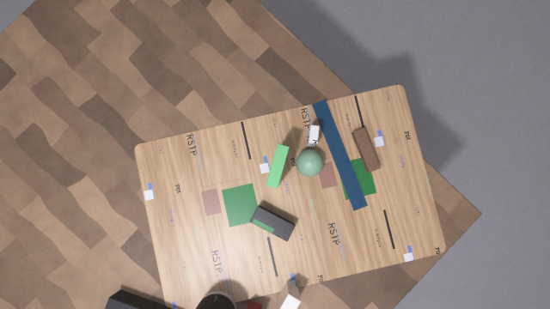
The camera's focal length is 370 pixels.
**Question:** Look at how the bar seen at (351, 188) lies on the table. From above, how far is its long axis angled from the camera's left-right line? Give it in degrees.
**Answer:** 69

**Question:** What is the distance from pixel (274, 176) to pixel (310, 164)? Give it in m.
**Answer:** 0.084

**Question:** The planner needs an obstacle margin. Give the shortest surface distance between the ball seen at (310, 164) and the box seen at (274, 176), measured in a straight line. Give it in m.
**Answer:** 0.017

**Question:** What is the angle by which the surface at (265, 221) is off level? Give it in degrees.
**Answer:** 0

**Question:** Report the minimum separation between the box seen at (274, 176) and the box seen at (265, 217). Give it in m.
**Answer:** 0.034

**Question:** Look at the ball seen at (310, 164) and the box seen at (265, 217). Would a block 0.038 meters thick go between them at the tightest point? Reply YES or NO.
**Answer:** YES

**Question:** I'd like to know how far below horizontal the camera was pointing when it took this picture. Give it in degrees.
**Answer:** 85

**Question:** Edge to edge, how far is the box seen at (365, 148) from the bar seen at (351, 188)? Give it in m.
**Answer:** 0.019

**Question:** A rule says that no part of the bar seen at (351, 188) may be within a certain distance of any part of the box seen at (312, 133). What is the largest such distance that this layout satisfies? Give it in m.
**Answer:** 0.009

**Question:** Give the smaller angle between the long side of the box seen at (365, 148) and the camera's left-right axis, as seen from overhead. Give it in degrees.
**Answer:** 69

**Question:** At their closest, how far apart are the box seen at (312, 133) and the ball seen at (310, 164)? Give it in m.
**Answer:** 0.007

